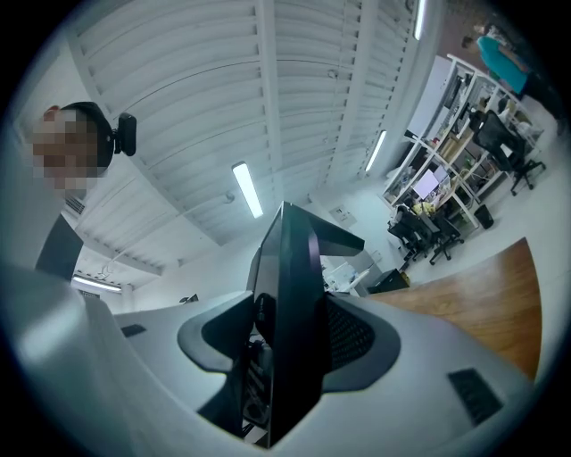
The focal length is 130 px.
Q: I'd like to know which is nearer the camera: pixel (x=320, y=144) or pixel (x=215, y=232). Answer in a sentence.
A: Of pixel (x=320, y=144) and pixel (x=215, y=232), the shallower in depth is pixel (x=320, y=144).
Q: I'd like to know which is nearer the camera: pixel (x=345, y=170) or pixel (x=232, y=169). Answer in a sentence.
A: Of pixel (x=345, y=170) and pixel (x=232, y=169), the shallower in depth is pixel (x=232, y=169).
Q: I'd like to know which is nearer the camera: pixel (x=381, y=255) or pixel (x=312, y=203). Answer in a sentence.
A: Of pixel (x=381, y=255) and pixel (x=312, y=203), the shallower in depth is pixel (x=381, y=255).
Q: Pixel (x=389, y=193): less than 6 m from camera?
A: yes
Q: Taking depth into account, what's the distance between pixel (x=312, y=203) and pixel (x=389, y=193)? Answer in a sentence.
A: Pixel (x=389, y=193) lies at a distance from pixel (x=312, y=203) of about 2.49 m.
